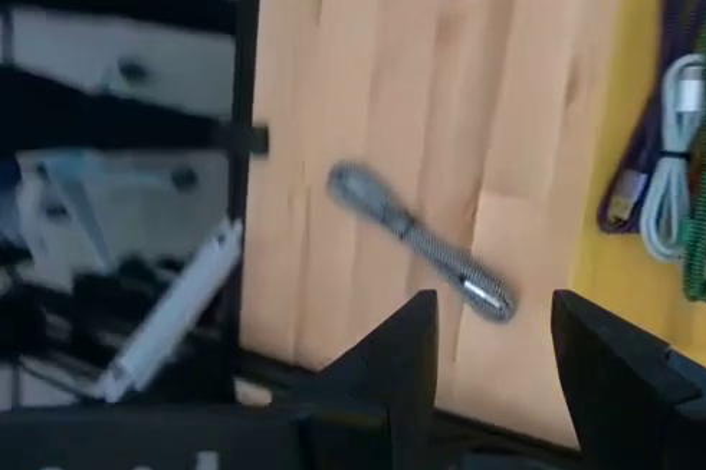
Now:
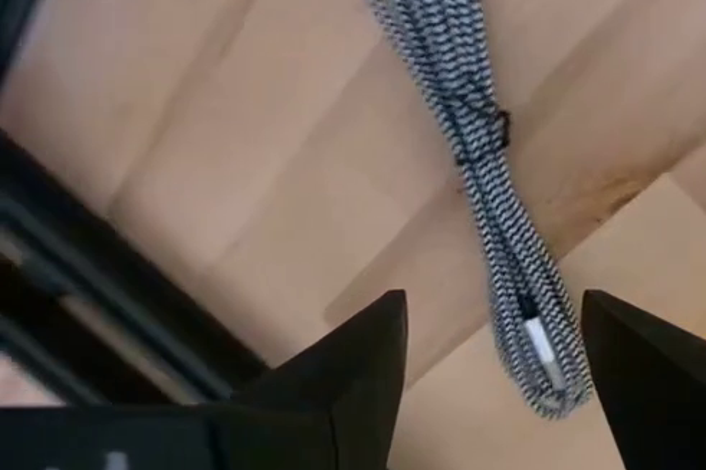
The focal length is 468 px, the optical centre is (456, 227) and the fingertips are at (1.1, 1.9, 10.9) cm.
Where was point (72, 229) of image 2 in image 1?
[286, 371]
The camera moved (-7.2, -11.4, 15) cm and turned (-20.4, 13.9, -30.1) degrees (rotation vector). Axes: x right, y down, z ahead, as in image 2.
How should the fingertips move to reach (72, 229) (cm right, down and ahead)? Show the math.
In image 1: (286, 371)
Lens distortion: small
Without the rotation = (286, 371) rotated by (20.4, -13.9, 30.1) degrees = (136, 65)
Shift in y = 65 − 229 = -164 px
Pixels from centre = 65 − 227 = -162 px
Depth = (focal length × move down − pixels from centre × move ahead) ÷ shift = (468 × (-11.4) − (-162) × 15) ÷ (-164) = (-5335.2 − (-2430)) ÷ (-164) = -2905.2 ÷ (-164) = 17.7 cm
Right of the camera ≈ -14.7 cm
Down from the camera ≈ 0.1 cm
Offset = (right, down, depth) − fingertips = (-14.7, 0.1, 17.7) − (1.1, 1.9, 10.9) = (-15.8, -1.8, 6.8) cm
Between the fingers? no
